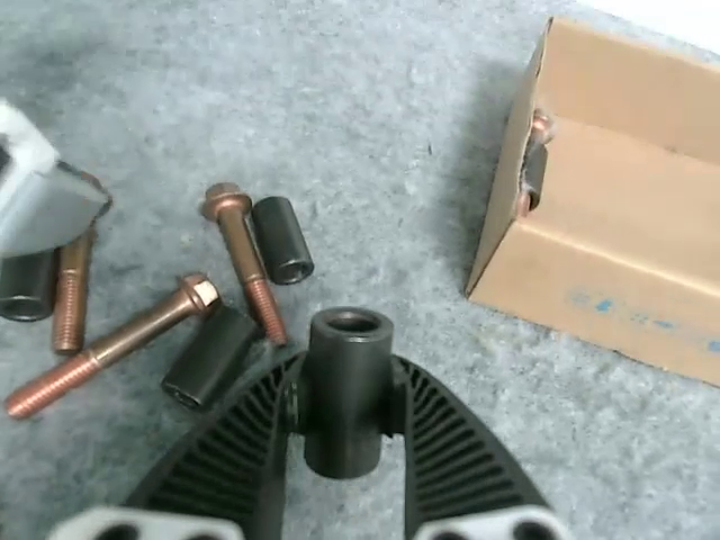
What's the overall length of the black cylindrical metal sleeve seen at (x=210, y=362)?
A. 0.015 m B. 0.023 m C. 0.009 m D. 0.037 m
Answer:
D
Is the black cylindrical metal sleeve seen at (x=210, y=362) or is the black plastic cylinder sleeve seen at (x=284, y=250) the farther one from the camera?
A. the black plastic cylinder sleeve B. the black cylindrical metal sleeve
Answer:
A
Would you say the black cylindrical metal sleeve seen at (x=210, y=362) is wider than 0.05 m?
A. No B. Yes
Answer:
A
